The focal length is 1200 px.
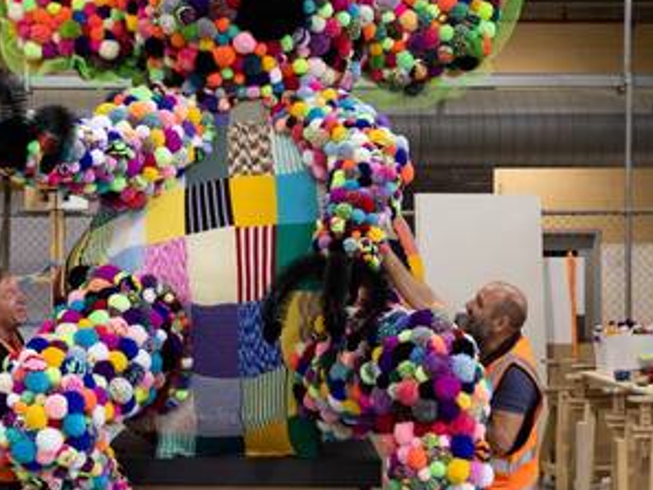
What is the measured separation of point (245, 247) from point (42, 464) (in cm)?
90

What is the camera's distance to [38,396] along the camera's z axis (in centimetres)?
315

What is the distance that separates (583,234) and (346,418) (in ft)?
26.2

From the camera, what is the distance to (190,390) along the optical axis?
3.69 metres

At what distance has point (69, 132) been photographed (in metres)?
3.34

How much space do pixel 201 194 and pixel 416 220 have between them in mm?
4623

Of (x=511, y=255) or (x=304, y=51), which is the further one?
(x=511, y=255)

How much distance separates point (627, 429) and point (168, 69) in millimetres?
2695

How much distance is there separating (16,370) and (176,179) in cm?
82

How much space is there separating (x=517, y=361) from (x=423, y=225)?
3.83m

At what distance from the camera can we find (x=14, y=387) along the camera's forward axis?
3.19 meters

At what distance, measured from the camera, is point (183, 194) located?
12.1ft

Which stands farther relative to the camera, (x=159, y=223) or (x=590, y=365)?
(x=590, y=365)

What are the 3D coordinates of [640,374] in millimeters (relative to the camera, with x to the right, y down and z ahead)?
(1564, 648, 6044)

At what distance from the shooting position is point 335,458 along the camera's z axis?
392cm

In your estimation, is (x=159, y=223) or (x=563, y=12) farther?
(x=563, y=12)

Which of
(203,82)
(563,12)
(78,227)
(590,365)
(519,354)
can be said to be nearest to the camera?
(203,82)

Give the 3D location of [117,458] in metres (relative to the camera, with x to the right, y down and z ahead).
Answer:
(-0.67, 0.68, 3.80)

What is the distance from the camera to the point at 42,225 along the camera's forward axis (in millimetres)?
9596

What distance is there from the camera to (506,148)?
8.60 meters

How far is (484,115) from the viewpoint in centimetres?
853

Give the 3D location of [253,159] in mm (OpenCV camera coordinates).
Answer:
(-226, -265, 3706)

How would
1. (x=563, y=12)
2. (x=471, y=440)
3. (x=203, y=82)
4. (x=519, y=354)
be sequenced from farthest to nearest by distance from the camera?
(x=563, y=12) → (x=519, y=354) → (x=203, y=82) → (x=471, y=440)
